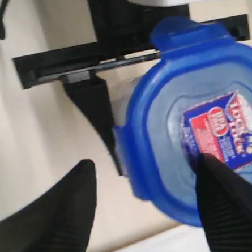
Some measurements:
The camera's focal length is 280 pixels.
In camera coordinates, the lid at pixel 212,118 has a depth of 5 inches.
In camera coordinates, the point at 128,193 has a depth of 12 inches.
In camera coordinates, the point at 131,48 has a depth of 6 inches.
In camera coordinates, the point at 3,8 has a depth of 10 inches.
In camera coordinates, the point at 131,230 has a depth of 12 inches.
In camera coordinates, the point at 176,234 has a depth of 13 inches.
